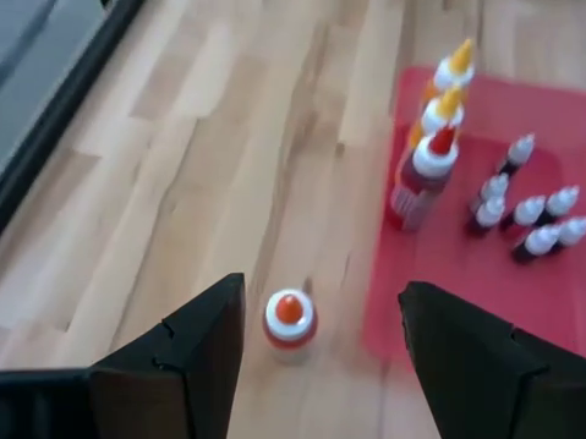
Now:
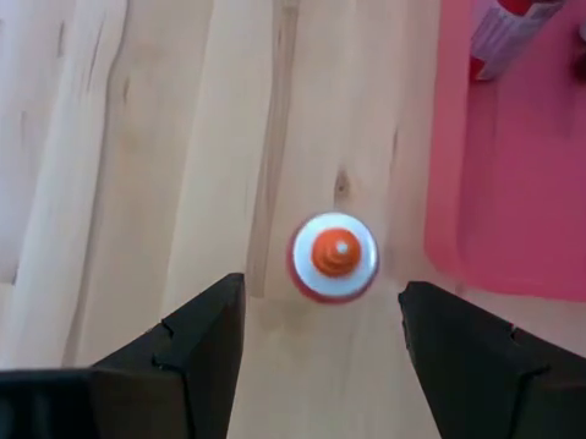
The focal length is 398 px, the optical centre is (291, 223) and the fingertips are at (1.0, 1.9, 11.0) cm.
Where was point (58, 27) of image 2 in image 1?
[136, 165]
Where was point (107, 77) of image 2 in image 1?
[161, 199]
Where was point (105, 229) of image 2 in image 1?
[140, 299]
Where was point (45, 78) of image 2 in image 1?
[121, 196]
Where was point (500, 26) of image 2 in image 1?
[408, 200]
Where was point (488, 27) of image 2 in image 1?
[402, 200]
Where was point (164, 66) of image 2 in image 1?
[201, 196]
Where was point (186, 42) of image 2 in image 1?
[218, 183]
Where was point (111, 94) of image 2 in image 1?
[162, 211]
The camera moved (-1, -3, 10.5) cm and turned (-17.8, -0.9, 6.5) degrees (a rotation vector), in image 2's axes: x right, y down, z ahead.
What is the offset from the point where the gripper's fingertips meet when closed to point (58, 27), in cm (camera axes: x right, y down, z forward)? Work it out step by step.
In image 1: (136, 165)
Lens distortion: small
Corrected for the turn = (136, 165) rotated by (17.8, 0.9, -6.5) degrees = (116, 49)
Disparity in x = 116 − 58 = 58 px
Pixels from centre = 116 − 291 = -175 px
Depth = (focal length × move right − pixels from centre × move ahead) ÷ disparity = (398 × (-1) − (-175) × 10.5) ÷ 58 = (-398 − (-1837.5)) ÷ 58 = 1439.5 ÷ 58 = 24.8 cm
Right of the camera ≈ -14.8 cm
Down from the camera ≈ -12.4 cm
From the fingertips = (right, down, depth) − fingertips = (-14.8, -12.4, 24.8) − (1.0, 1.9, 11.0) = (-15.8, -14.3, 13.8) cm
Is that point where the fingertips would close? no
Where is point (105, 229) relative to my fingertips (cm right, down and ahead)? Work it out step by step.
In image 1: (140, 299)
Lens distortion: small
Corrected for the turn = (140, 299) rotated by (17.8, 0.9, -6.5) degrees = (152, 190)
Disparity in x = 152 − 105 = 47 px
Pixels from centre = 152 − 291 = -139 px
Depth = (focal length × move right − pixels from centre × move ahead) ÷ disparity = (398 × (-1) − (-139) × 10.5) ÷ 47 = (-398 − (-1459.5)) ÷ 47 = 1061.5 ÷ 47 = 22.6 cm
Right of the camera = (x − centre x) × depth ÷ focal length = (105 − 291) × 22.6 ÷ 398 = -10.6 cm
Down from the camera = (y − centre y) × depth ÷ focal length = (229 − 223) × 22.6 ÷ 398 = 0.3 cm
From the fingertips = (right, down, depth) − fingertips = (-10.6, 0.3, 22.6) − (1.0, 1.9, 11.0) = (-11.6, -1.6, 11.6) cm
Is that point where the fingertips would close? no
